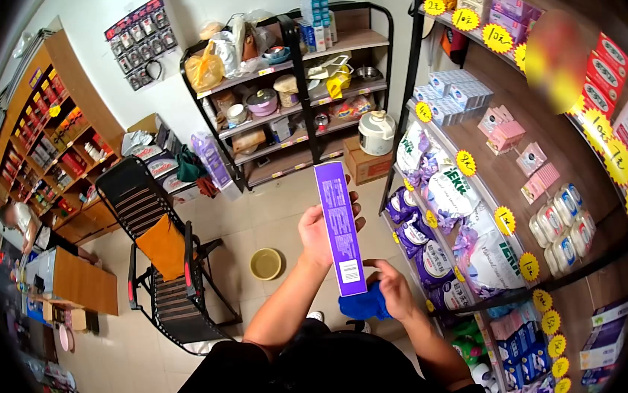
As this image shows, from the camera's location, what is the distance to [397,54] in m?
1.321

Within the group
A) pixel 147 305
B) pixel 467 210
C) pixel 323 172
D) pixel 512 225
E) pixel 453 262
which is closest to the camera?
pixel 323 172

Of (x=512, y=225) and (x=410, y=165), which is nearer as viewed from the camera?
(x=512, y=225)

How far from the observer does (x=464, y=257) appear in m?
0.790

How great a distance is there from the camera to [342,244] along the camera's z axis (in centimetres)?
35.9

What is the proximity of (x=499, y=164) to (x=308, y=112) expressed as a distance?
4.270 feet

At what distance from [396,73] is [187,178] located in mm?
1830

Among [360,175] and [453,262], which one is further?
[360,175]

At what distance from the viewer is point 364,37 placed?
134.4 centimetres

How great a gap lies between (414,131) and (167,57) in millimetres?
1560

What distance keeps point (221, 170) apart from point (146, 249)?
2.872 ft

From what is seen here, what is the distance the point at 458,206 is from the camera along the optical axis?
84.1cm

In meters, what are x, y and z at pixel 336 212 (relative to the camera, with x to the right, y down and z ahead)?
(0.036, 0.025, 0.360)

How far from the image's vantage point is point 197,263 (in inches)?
49.15

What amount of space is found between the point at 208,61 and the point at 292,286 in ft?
4.277

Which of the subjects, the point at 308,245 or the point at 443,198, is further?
the point at 443,198

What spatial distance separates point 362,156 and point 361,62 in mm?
772

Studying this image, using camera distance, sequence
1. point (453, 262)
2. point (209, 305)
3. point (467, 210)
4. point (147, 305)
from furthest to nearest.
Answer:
point (209, 305) > point (147, 305) > point (453, 262) > point (467, 210)

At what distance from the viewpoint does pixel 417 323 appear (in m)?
0.346

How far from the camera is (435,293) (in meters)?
1.248

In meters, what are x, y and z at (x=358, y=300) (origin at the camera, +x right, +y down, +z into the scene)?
(0.078, 0.186, 0.372)

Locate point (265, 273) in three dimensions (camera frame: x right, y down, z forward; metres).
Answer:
(-0.359, 0.568, 1.586)

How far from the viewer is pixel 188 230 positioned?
130.4 cm
